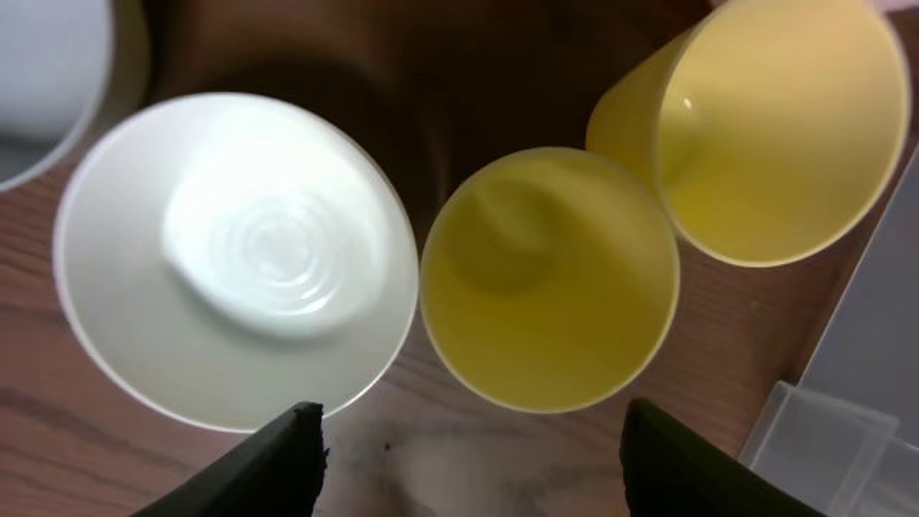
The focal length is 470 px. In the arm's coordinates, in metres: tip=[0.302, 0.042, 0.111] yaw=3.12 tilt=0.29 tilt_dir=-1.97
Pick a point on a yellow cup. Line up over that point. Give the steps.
Yellow cup: at (754, 122)
Going straight down, the gripper lands at: (445, 354)
Gap right in the image ~ 0.122 m
Gap up in the image ~ 0.071 m
Image right, in the arm's axes = (cos(yaw), sin(yaw)) = (cos(3.12), sin(3.12)) = (-1.000, 0.022)
Image up, in the arm's axes = (-sin(yaw), cos(yaw)) = (-0.022, -1.000)
Move = gap right * image right + gap up * image up = 0.122 * (-1.000, 0.022) + 0.071 * (-0.022, -1.000) = (-0.124, -0.068) m
Goal = tip + move = (0.302, 0.042) + (-0.124, -0.068) = (0.178, -0.026) m
Length of the move = sqrt((-0.124)**2 + (-0.068)**2) = 0.141 m
Lined up before the move (within 0.02 m)? 0.141 >= 0.02, so no
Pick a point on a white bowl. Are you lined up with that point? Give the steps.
White bowl: at (237, 256)
Going straight down, the gripper lands at: (445, 354)
Gap right in the image ~ -0.085 m
Gap up in the image ~ 0.014 m
Image right, in the arm's axes = (cos(yaw), sin(yaw)) = (cos(3.12), sin(3.12)) = (-1.000, 0.022)
Image up, in the arm's axes = (-sin(yaw), cos(yaw)) = (-0.022, -1.000)
Move = gap right * image right + gap up * image up = -0.085 * (-1.000, 0.022) + 0.014 * (-0.022, -1.000) = (0.085, -0.016) m
Goal = tip + move = (0.302, 0.042) + (0.085, -0.016) = (0.387, 0.026) m
Length of the move = sqrt(0.085**2 + (-0.016)**2) = 0.086 m
Lined up (within 0.02 m)? 0.086 >= 0.02, so no
